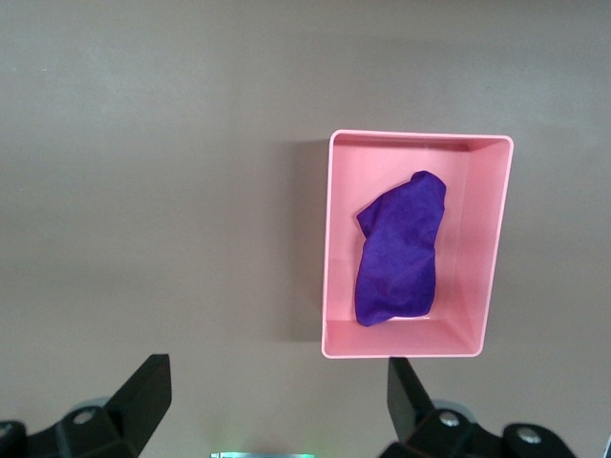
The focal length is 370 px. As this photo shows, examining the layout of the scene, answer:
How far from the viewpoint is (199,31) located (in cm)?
51.5

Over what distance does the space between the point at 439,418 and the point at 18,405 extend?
2.618 feet

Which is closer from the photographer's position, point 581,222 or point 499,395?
point 581,222

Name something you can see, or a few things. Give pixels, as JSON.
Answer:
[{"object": "pink bin", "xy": [329, 248]}]

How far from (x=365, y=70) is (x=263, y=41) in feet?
0.500

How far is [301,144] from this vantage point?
559mm

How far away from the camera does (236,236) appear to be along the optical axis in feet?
1.925

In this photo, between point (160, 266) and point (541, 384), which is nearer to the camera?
point (160, 266)

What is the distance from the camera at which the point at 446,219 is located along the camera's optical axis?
23.50 inches

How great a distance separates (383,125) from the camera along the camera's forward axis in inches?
22.02

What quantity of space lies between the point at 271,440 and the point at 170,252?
0.398 metres

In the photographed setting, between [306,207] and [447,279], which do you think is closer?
[306,207]

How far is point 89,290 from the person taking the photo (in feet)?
1.949

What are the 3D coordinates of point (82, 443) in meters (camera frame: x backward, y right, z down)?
(-0.094, -0.058, 0.055)

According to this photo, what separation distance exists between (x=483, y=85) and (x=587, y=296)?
0.416 metres

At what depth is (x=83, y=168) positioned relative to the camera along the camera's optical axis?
549 millimetres

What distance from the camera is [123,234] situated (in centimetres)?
57.6

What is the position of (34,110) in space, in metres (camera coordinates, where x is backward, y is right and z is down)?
(-0.527, -0.393, -0.173)
